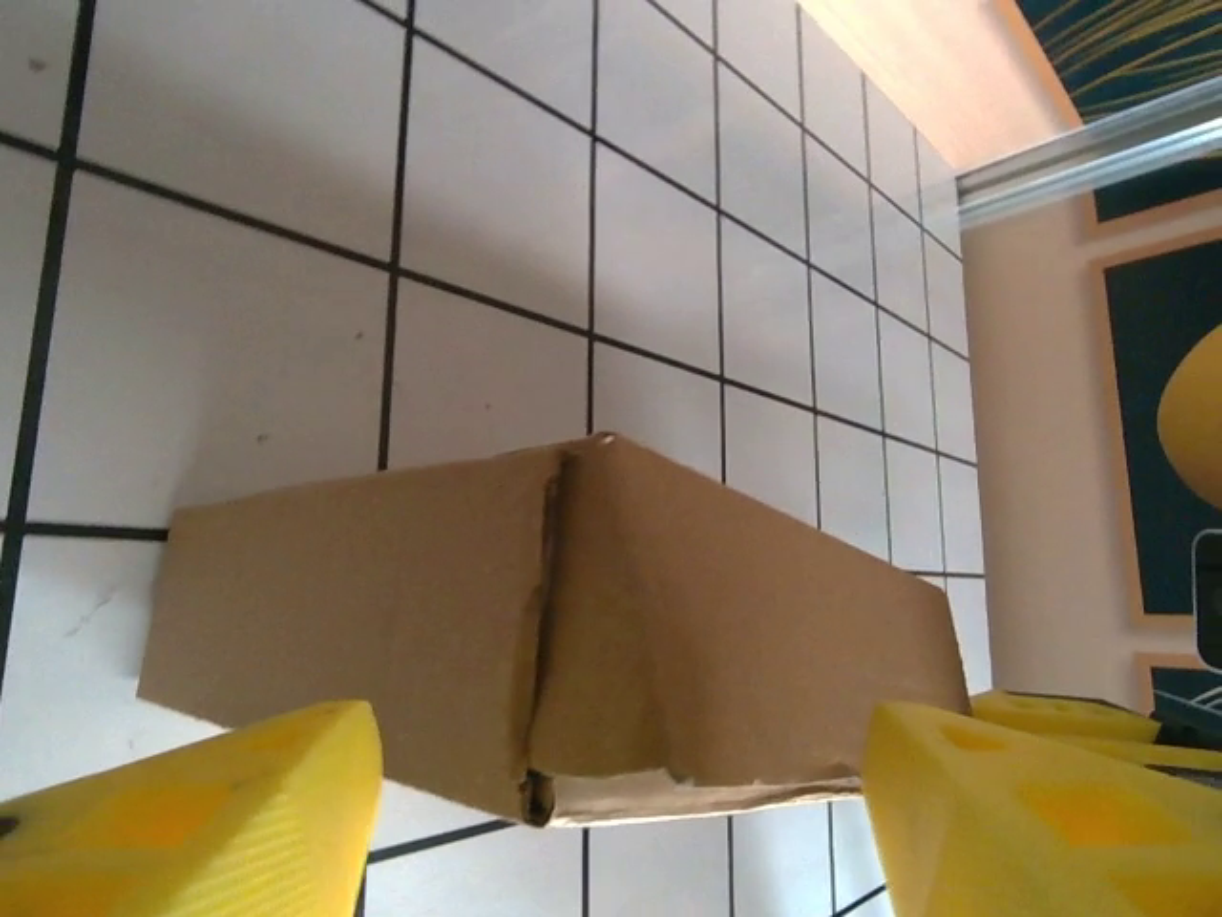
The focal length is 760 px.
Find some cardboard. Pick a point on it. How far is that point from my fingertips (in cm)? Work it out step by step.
Where the fingertips would meet: at (618, 737), depth ≈ 9.4 cm
Cardboard: at (583, 635), depth ≈ 10.4 cm
Ahead = object depth - fingertip depth = 10.4 - 9.4 = 1.0 cm
Right of the fingertips ≈ -0.5 cm
Down from the fingertips ≈ -1.0 cm
Distance = sqrt(ahead^2 + right^2 + down^2) = sqrt(1.0^2 + (-0.5)^2 + (-1.0)^2) = 1.5 cm
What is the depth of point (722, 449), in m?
0.406
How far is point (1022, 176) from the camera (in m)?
0.711
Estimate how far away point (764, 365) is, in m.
0.446
